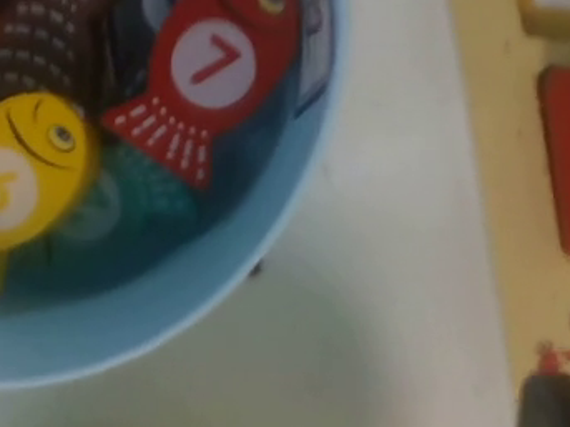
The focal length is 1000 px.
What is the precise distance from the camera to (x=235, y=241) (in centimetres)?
17.6

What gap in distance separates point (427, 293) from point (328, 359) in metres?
0.025

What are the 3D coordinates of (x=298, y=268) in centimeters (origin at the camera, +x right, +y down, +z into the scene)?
(0.3, 1.2, 21.3)

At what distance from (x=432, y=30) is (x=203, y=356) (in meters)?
0.083

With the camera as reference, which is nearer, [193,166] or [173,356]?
[193,166]

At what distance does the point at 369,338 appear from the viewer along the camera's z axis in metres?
0.213

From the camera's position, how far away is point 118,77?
0.198 meters

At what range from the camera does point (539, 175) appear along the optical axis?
0.675ft

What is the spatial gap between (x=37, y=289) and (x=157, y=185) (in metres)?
0.032

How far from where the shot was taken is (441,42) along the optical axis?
209 mm

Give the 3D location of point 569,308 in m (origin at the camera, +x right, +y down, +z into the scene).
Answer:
(0.058, 0.019, 0.209)

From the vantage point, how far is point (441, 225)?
211mm

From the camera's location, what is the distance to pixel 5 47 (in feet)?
0.638

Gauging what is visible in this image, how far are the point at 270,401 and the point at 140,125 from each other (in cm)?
6.9

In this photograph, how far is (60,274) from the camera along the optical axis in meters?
0.197

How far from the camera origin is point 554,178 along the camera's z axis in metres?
0.204

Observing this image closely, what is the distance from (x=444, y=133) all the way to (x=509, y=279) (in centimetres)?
3.3

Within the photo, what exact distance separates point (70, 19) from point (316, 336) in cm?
8.2

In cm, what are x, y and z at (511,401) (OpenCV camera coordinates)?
(4.7, 3.9, 21.3)
